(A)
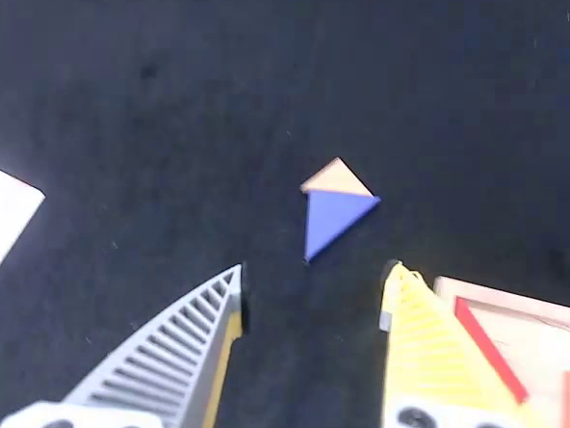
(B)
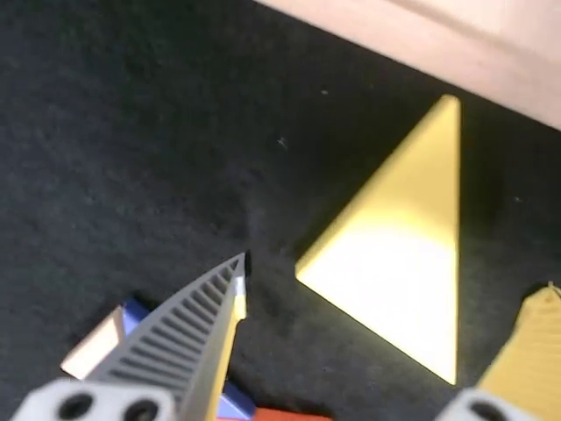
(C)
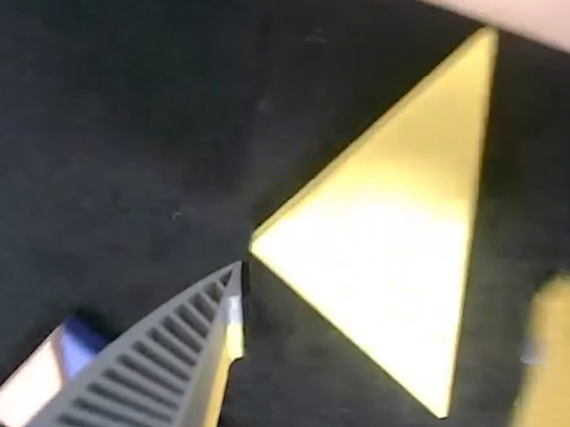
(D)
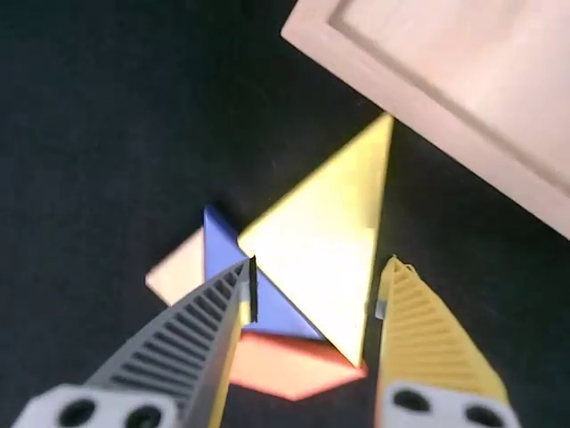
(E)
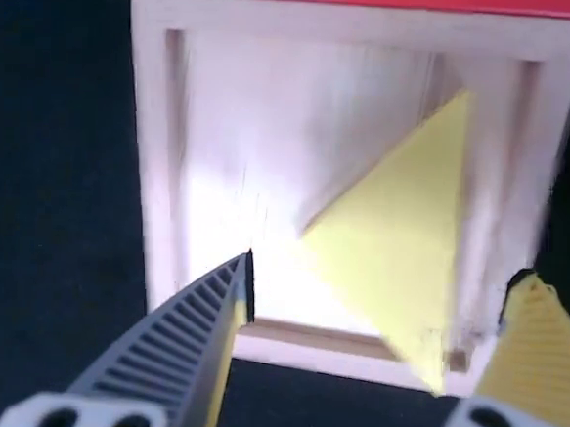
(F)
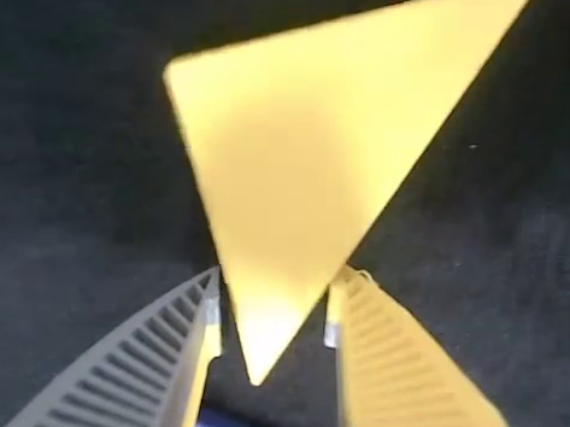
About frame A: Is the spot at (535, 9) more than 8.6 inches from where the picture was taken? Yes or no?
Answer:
Yes.
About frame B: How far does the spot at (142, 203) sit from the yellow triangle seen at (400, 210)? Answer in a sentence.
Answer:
The Euclidean distance from the yellow triangle seen at (400, 210) to the spot at (142, 203) measures 3.1 inches.
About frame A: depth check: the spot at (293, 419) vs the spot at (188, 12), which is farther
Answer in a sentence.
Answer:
When the spot at (293, 419) and the spot at (188, 12) are compared by camera distance, the farther is the spot at (188, 12).
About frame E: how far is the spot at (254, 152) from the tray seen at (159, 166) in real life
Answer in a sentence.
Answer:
The 3D distance between the tray seen at (159, 166) and the spot at (254, 152) comes to 1.2 inches.
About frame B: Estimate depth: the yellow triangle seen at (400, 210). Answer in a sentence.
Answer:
The yellow triangle seen at (400, 210) has a depth from the camera of 4.6 inches.
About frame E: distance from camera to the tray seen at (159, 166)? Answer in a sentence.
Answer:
The tray seen at (159, 166) is at a depth of 5.7 inches.
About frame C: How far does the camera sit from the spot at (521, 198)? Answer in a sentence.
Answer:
The spot at (521, 198) appears at a camera distance of 5.1 inches.
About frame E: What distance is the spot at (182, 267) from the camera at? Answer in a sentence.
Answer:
The spot at (182, 267) sits 6.3 inches from the camera.
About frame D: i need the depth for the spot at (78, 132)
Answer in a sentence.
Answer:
From the lens, the spot at (78, 132) is about 5.9 inches away.
